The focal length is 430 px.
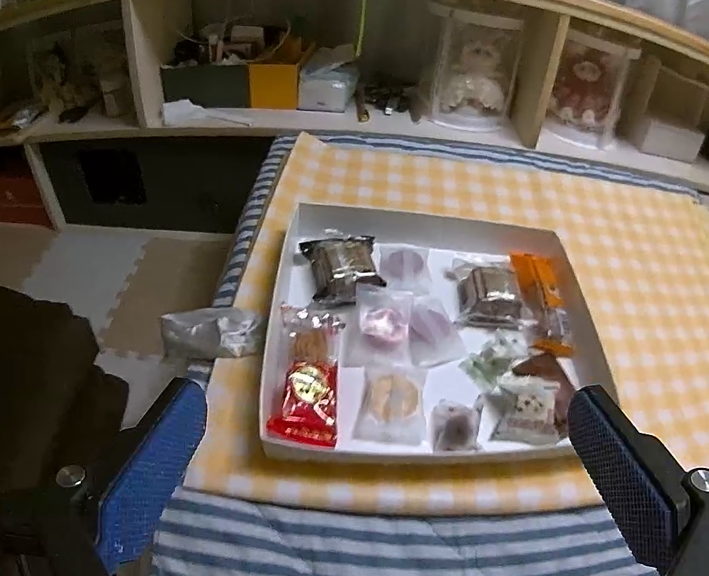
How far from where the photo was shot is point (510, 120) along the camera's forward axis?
75.0 centimetres

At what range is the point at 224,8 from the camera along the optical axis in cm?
77.1

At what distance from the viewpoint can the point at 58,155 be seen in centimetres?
77.1

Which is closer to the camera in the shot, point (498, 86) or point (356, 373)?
point (356, 373)

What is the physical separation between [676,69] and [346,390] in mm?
917

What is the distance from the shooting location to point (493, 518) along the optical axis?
328 mm

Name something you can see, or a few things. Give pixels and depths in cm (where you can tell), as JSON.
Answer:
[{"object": "yellow checked cloth", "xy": [665, 275], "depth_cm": 53.7}, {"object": "dark bag", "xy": [12, 387]}, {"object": "shallow white tray", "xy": [307, 213], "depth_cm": 49.7}, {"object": "crumpled silver wrapper", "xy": [209, 331], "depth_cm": 40.6}, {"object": "dark foil cake", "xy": [339, 264], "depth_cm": 45.6}, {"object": "red packet", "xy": [307, 401], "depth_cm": 36.0}]

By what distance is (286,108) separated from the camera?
0.752m

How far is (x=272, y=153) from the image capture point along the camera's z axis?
25.91 inches

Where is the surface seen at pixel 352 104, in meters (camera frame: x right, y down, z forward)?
(-0.008, -0.341, 0.771)

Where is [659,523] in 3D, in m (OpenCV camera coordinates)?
(0.057, 0.047, 0.060)

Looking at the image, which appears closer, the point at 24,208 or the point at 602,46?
the point at 602,46

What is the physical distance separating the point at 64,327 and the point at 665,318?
798 mm

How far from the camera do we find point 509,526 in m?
0.322

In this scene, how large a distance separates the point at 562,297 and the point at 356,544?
355 mm

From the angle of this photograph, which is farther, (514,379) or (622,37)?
(622,37)

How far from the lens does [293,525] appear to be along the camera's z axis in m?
0.317

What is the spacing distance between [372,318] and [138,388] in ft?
1.513
